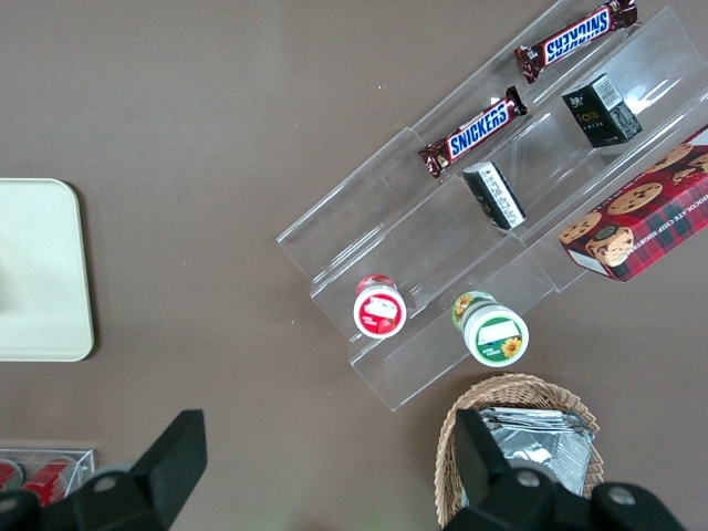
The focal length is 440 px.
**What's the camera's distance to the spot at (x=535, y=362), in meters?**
Maybe 0.623 meters.

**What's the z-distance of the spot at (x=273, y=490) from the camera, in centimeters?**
The camera is 65.5 centimeters from the spot at (x=273, y=490).

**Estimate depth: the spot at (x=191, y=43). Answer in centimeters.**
It's about 53.4 centimeters away.

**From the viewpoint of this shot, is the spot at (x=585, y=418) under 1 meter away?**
Yes

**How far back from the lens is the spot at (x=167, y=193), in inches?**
Maybe 22.4 inches.

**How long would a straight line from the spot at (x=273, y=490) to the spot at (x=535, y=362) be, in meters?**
I get 0.427 meters.

